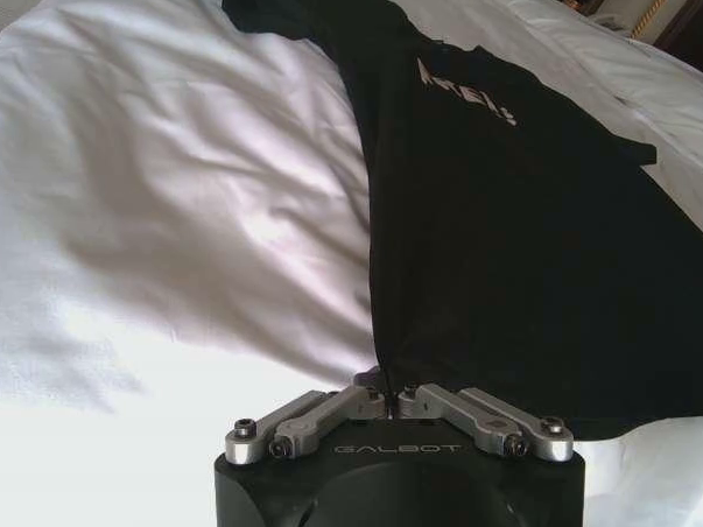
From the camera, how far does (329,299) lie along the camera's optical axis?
273 mm

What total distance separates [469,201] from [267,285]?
22.0 centimetres

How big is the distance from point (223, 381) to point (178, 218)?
0.11m

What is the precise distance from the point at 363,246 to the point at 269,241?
64 mm

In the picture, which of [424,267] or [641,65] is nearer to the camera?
[424,267]

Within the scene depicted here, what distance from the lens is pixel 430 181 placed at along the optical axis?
402 millimetres

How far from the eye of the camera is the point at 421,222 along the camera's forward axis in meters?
0.36

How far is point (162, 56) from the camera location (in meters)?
0.38

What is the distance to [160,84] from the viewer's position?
1.168 feet

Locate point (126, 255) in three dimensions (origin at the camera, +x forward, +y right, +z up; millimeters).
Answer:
(234, -114, 4)

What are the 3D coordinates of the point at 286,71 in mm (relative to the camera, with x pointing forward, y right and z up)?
(437, -61, 181)

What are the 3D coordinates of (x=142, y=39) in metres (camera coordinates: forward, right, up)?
(0.388, -0.174, 0.187)

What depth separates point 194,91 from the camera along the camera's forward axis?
0.36 meters

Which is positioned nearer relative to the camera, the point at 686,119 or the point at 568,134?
the point at 568,134

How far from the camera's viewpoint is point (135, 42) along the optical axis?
0.38 metres

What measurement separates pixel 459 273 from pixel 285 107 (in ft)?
0.67

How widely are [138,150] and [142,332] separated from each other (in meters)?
0.14

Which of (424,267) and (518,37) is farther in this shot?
(518,37)

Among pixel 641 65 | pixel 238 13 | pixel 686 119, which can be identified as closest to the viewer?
pixel 238 13

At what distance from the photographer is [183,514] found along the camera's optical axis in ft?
0.67

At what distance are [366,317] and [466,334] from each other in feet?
0.25

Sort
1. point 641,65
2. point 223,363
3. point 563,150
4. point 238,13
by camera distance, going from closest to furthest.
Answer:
point 223,363
point 238,13
point 563,150
point 641,65

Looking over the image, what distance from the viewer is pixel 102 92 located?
32.4cm
